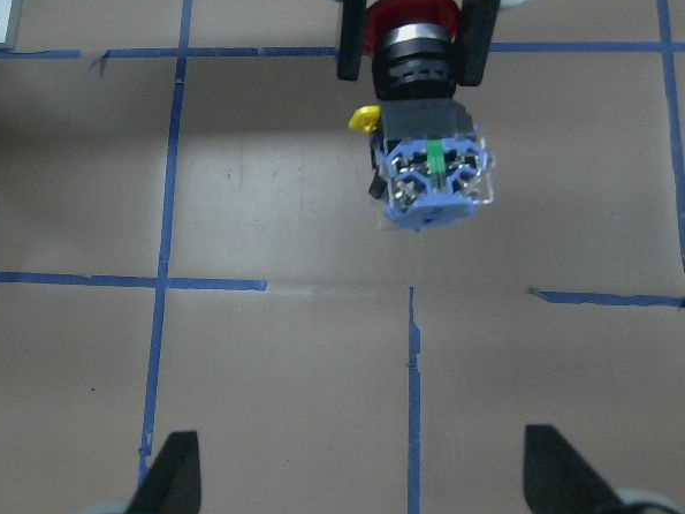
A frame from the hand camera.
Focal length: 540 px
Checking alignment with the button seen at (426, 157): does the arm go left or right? Right.
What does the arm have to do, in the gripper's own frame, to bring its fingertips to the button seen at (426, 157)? Right 4.1cm, then up 9.0cm, then forward 11.7cm.
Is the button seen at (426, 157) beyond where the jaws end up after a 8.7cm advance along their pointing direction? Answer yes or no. Yes.
